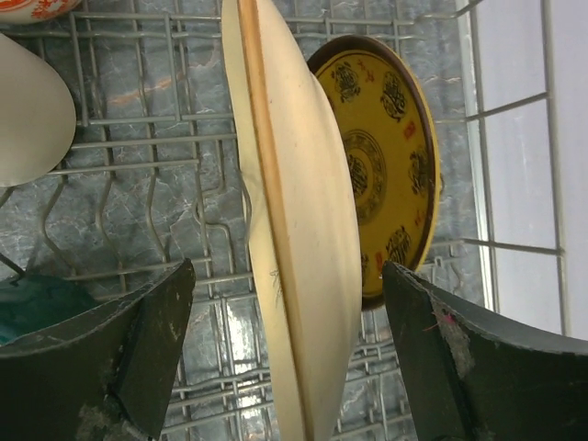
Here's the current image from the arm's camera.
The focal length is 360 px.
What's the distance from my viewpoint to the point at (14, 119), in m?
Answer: 0.167
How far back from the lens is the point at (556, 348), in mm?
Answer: 63
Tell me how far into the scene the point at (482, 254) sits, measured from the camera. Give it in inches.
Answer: 12.8
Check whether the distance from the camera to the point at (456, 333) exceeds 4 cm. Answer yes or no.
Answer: Yes
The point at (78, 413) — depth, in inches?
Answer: 2.7
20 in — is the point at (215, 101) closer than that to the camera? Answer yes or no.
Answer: Yes
